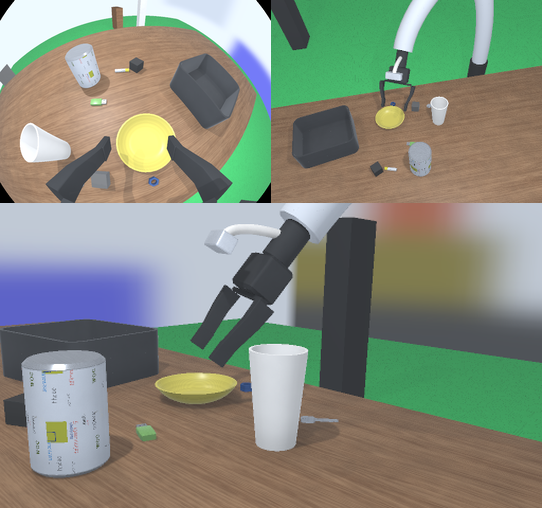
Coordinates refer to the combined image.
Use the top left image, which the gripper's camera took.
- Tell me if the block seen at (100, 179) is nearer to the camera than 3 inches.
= no
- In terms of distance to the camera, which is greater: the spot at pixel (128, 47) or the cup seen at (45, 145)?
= spot at pixel (128, 47)
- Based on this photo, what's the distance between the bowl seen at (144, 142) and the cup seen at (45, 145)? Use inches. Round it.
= 7
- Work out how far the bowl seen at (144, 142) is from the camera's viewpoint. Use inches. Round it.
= 8
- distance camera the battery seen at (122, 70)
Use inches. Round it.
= 11
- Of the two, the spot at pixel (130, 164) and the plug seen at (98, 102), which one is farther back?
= plug seen at (98, 102)
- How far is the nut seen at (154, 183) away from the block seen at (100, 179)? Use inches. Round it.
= 4
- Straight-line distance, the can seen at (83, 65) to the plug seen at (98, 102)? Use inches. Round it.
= 4
